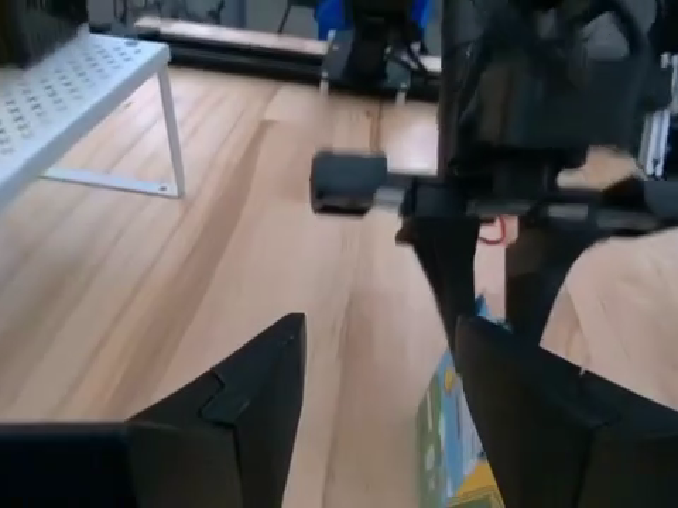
Does the distance from the fingertips to the black basket at (33,26), in a straight line, come to at most 30 in?
(1) Yes
(2) No
Answer: (1) Yes
Looking across the image horizontally, which side of the yellow-and-green cardboard crayon box at (449,449) are the gripper fingers on?
(1) left
(2) right
Answer: (1) left
Toward the yellow-and-green cardboard crayon box at (449,449), does the black basket at (33,26) need to move up or down in the image?
(1) up
(2) down
Answer: (2) down
